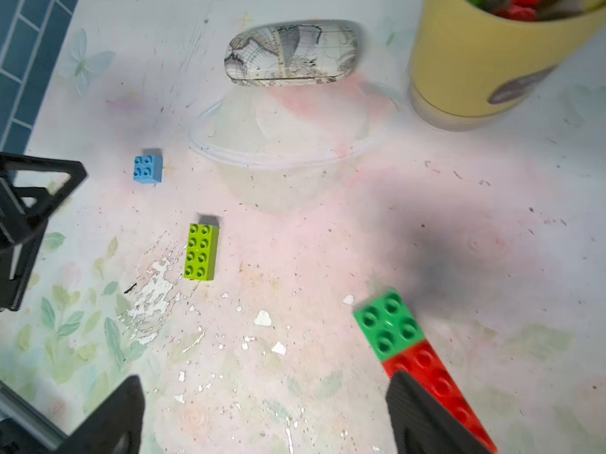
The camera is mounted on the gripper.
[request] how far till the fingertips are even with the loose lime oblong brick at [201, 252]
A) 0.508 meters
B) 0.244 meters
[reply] B
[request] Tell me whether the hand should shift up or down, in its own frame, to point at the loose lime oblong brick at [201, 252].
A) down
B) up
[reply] A
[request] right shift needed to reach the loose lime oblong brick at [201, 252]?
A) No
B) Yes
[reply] A
